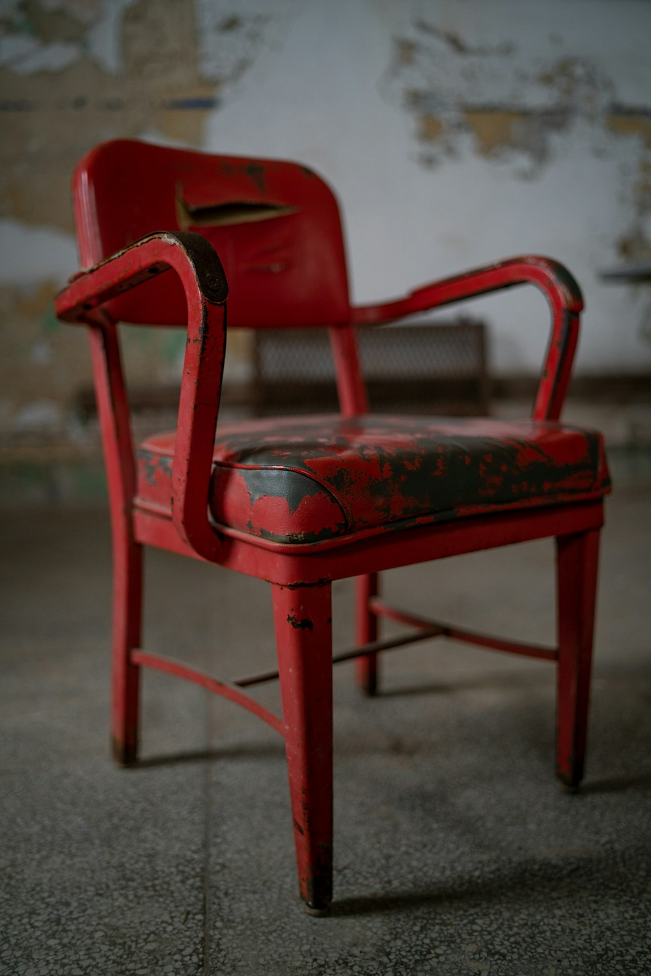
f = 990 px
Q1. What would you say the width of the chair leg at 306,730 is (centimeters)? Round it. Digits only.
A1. 5

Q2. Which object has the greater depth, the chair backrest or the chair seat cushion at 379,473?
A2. chair backrest

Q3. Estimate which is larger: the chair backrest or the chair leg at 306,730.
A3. chair backrest

